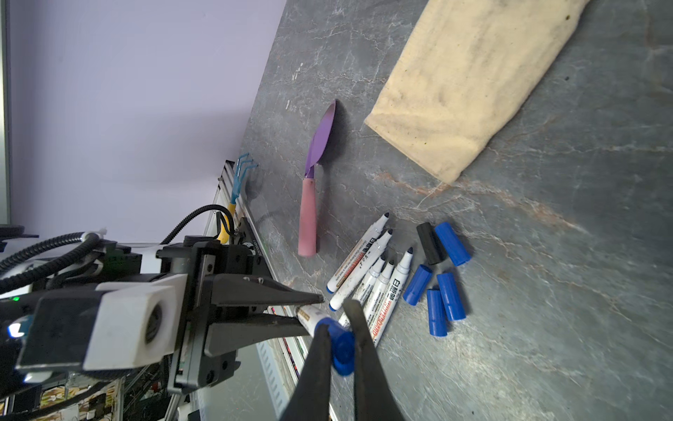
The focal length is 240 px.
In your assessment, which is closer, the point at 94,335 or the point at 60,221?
the point at 94,335

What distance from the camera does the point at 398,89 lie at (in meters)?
0.26

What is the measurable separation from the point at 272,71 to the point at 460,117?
440 millimetres

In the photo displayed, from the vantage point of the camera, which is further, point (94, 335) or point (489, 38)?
point (489, 38)

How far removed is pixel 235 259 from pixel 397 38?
28.1 centimetres

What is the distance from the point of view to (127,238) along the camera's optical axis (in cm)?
66.1

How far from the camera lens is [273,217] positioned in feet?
1.44

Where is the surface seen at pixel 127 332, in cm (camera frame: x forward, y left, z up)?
(10.7, 9.7, -5.5)

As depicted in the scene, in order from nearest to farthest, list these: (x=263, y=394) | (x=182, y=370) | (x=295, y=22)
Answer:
(x=182, y=370)
(x=263, y=394)
(x=295, y=22)

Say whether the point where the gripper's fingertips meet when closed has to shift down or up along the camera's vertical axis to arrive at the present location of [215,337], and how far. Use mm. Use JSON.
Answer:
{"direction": "down", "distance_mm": 38}

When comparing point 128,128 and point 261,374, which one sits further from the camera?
point 128,128

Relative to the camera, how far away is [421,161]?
221 mm

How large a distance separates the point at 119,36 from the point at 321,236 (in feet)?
1.72

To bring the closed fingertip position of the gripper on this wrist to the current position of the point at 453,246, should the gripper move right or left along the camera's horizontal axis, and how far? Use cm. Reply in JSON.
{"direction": "right", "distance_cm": 9.3}

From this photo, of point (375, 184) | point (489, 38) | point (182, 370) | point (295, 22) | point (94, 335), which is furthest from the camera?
point (295, 22)

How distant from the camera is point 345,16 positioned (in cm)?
34.5

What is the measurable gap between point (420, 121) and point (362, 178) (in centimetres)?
8.8

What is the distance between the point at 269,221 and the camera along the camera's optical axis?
1.472 ft

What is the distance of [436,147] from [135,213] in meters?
0.77

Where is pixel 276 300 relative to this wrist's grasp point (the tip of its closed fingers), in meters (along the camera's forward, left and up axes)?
(0.085, 0.048, -0.019)

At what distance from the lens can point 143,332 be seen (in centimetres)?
11.1

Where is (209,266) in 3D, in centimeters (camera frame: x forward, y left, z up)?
(19.9, 11.1, -5.1)

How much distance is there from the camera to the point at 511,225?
0.577ft

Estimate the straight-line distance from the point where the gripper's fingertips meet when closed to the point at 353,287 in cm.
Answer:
18.0

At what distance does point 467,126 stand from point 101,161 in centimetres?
73.0

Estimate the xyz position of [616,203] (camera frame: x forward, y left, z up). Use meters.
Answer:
(0.140, -0.164, -0.001)

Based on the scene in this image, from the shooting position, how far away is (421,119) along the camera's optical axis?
0.23m
